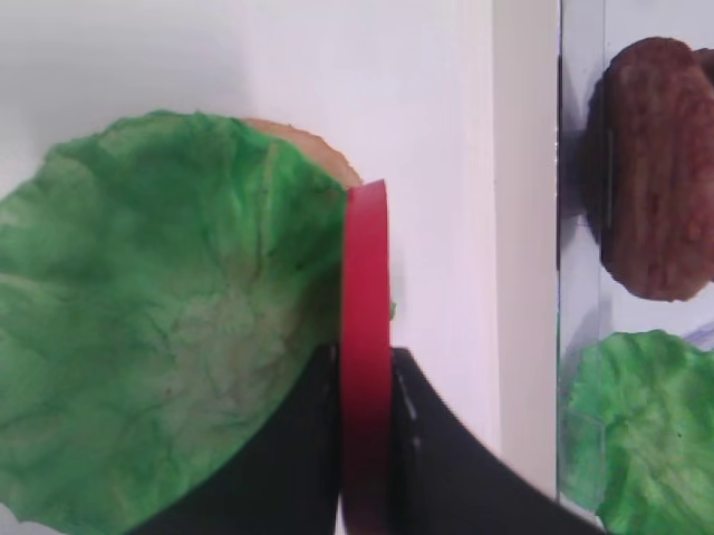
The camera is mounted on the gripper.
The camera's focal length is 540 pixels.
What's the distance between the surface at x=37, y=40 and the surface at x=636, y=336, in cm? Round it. Close to 25 cm.
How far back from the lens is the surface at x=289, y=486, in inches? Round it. 3 in.
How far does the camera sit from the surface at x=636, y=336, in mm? Close to 250 mm.
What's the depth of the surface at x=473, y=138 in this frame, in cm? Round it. 20 cm.
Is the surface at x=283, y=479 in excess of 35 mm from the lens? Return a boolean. True
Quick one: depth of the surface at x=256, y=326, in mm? It's about 151 mm away.
